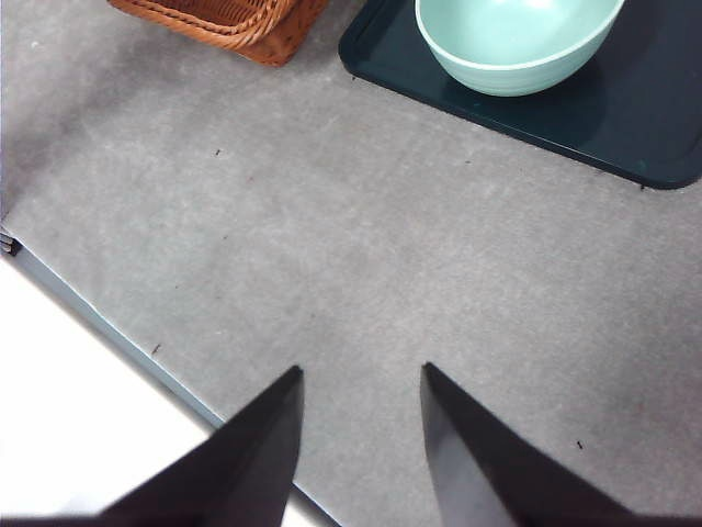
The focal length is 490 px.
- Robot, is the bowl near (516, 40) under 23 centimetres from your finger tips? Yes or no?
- no
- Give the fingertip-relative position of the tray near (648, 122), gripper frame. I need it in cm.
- I'd say 17.2 centimetres to the right, 4.3 centimetres up and 20.2 centimetres forward.
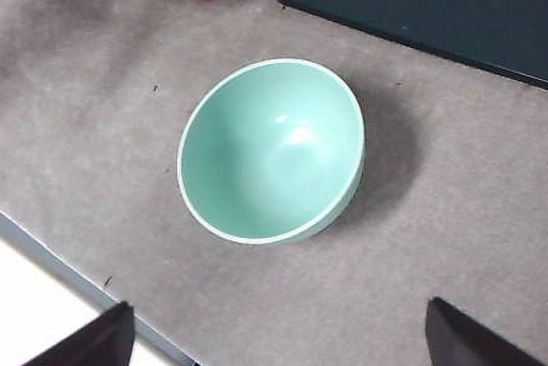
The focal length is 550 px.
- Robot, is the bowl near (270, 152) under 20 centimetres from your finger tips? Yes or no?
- no
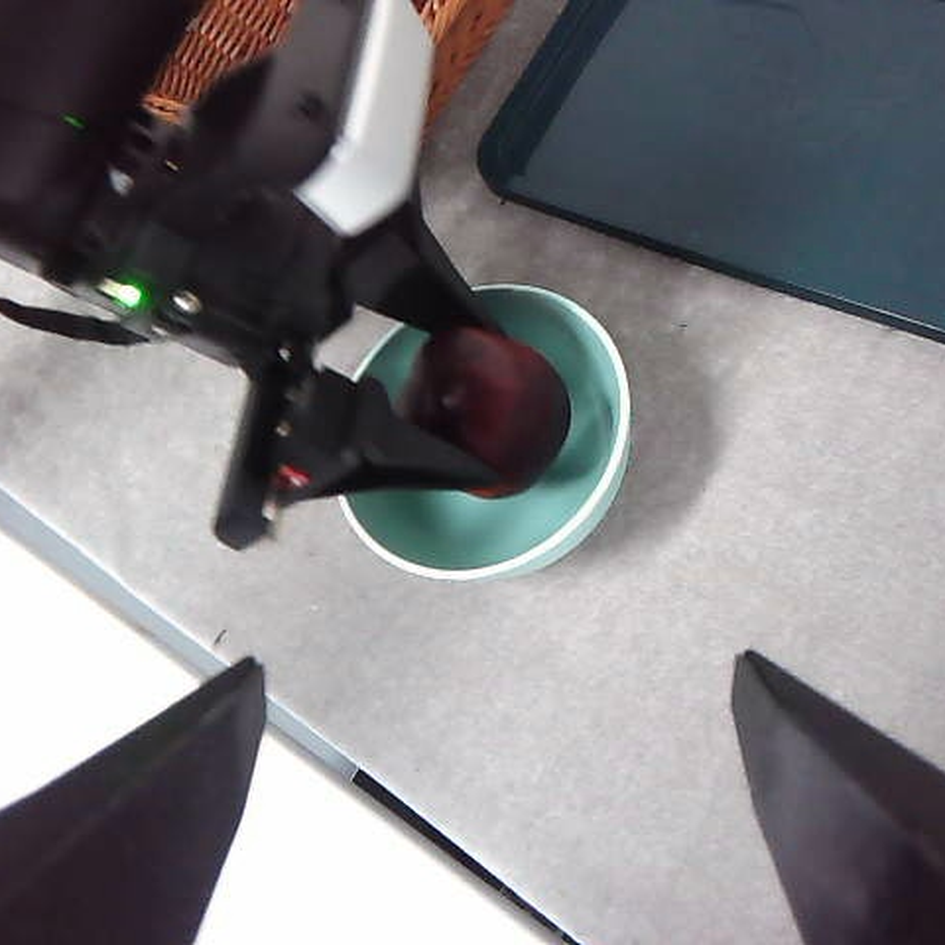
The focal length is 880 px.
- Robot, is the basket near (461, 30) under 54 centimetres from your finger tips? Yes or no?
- yes
